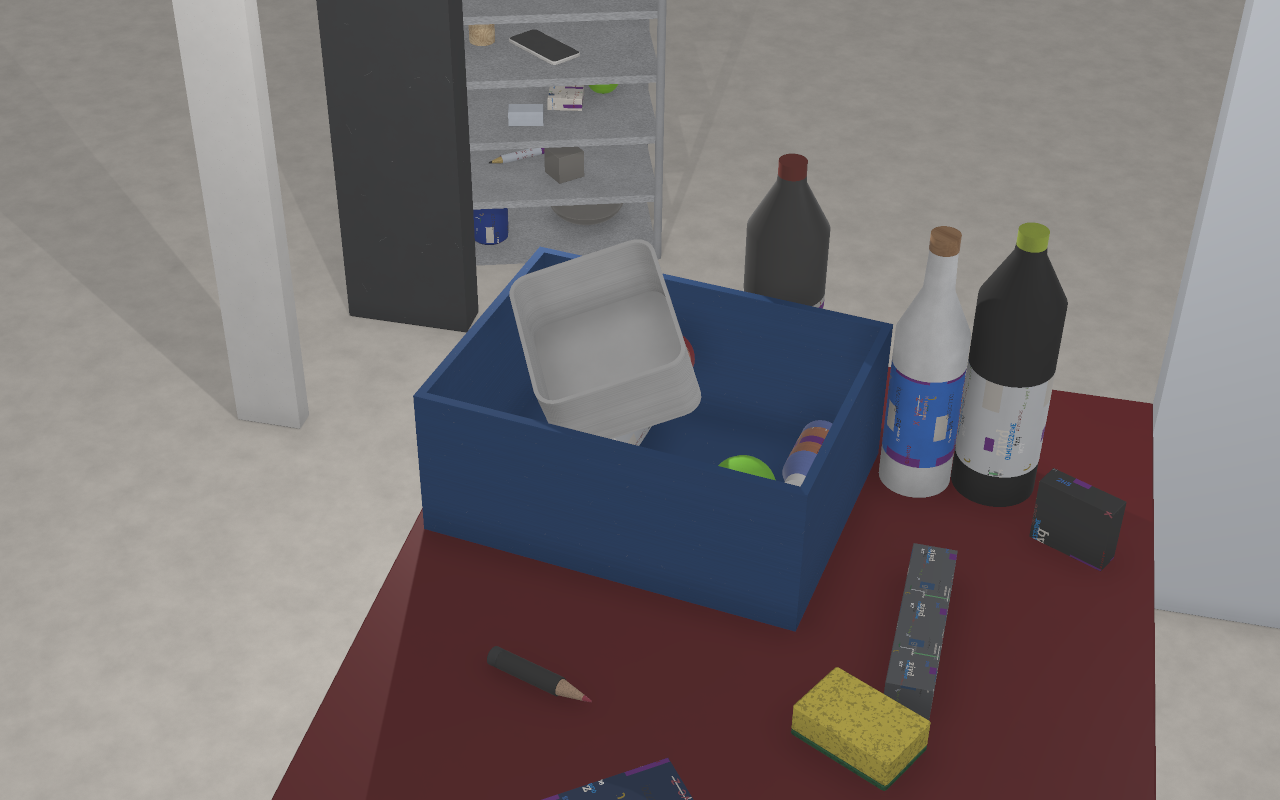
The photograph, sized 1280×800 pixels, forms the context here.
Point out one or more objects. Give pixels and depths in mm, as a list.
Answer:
- bin (605,342): 1812 mm
- marker (533,674): 1611 mm

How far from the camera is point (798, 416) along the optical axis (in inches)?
75.16

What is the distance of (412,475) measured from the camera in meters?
3.10

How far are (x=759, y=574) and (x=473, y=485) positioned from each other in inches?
11.83

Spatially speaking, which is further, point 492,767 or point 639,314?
point 639,314

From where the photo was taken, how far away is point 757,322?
1.86 meters

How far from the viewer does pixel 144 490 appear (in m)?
3.06

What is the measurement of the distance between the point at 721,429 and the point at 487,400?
0.873 ft

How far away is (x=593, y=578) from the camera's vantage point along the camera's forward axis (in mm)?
1742

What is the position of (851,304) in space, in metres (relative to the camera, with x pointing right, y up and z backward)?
(0.430, 0.194, -3.558)

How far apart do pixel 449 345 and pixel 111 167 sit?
108.6cm

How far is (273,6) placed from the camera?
4.70 m

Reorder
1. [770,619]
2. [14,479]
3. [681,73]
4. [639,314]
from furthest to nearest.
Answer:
[681,73] > [14,479] > [639,314] > [770,619]

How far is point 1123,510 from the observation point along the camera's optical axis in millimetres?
1733

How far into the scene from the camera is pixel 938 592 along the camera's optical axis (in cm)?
167.1

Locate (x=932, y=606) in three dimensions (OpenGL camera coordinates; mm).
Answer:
(277, -195, -1655)

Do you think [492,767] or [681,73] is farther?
[681,73]

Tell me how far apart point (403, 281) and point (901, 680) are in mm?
2029
